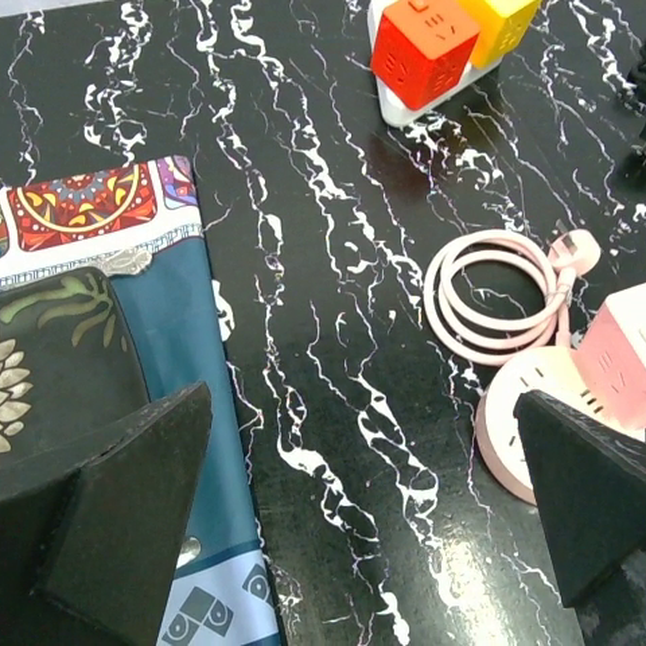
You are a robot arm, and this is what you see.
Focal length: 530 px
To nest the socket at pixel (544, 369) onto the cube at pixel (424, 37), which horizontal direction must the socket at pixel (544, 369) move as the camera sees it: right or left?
Left.

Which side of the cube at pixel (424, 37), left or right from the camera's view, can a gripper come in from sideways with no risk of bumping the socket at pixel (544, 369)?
Left.

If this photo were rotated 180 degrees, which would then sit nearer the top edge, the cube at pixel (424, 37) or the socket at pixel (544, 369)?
The socket.

